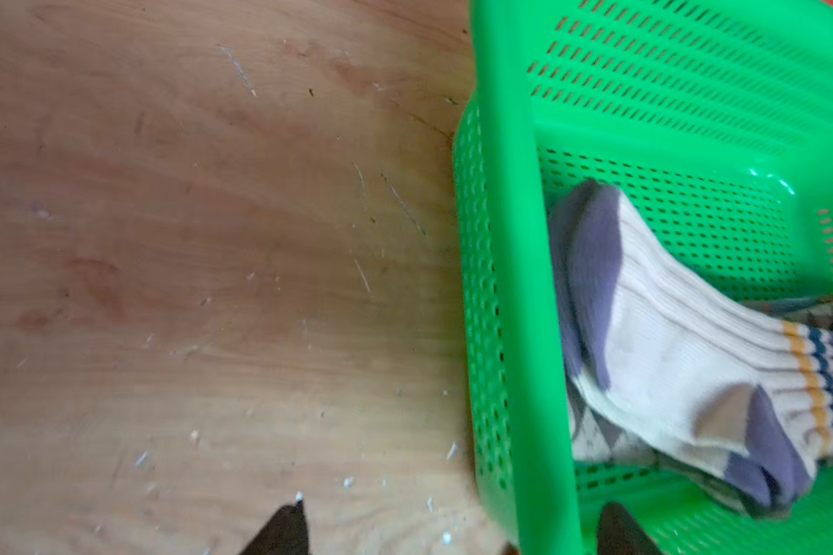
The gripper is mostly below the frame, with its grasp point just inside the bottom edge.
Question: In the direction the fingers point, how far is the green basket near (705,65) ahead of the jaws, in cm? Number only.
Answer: 19.5

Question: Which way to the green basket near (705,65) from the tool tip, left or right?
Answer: right

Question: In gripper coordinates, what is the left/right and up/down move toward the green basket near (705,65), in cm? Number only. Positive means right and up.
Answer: [13.5, 6.9]

